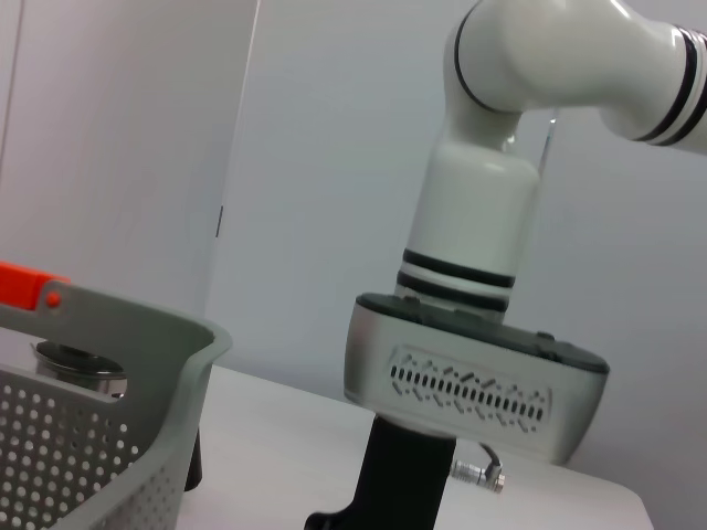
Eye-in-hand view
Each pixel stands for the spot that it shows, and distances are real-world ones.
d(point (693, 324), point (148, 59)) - 693 mm
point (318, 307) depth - 907 mm
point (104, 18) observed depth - 595 mm
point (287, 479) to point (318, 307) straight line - 316 mm
